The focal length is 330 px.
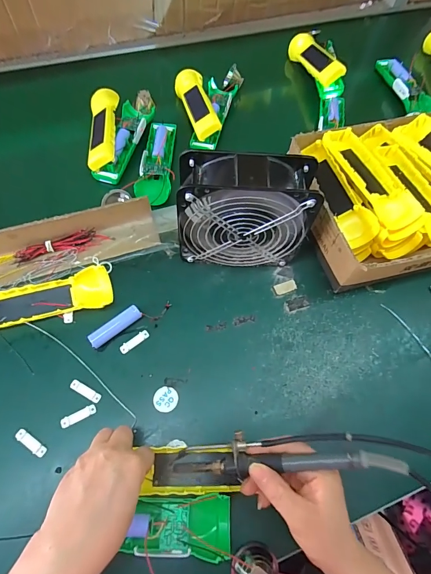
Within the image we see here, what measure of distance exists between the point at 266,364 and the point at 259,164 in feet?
0.748

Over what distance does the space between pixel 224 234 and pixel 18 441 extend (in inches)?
12.37

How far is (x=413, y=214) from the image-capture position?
407 mm

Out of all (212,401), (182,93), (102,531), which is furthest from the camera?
(182,93)

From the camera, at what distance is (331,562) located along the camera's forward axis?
0.267 meters

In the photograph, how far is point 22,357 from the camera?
0.382m

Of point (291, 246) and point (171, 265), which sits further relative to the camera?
point (171, 265)

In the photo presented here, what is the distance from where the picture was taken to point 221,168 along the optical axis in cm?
35.9

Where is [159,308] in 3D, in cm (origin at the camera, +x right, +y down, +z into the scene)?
(-7.1, 2.8, 42.6)

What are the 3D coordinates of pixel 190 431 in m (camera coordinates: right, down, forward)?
(-0.027, 0.159, 0.367)

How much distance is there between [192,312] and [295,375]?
148mm

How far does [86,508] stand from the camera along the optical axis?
9.53 inches

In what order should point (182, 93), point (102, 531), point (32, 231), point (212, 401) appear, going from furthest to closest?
point (182, 93) > point (32, 231) > point (212, 401) > point (102, 531)

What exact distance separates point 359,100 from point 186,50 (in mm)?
529

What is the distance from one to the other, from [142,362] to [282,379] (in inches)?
6.64

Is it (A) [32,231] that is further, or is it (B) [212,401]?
(A) [32,231]

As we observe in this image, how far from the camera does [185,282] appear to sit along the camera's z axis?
0.445 meters

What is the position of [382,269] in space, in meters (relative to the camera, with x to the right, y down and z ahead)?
(0.194, -0.021, 0.390)

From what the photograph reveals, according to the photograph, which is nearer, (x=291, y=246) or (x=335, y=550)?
(x=335, y=550)

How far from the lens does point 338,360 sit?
41.1cm

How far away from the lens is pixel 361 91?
966 millimetres

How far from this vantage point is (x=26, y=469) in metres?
0.341

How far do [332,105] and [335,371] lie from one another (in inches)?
18.61
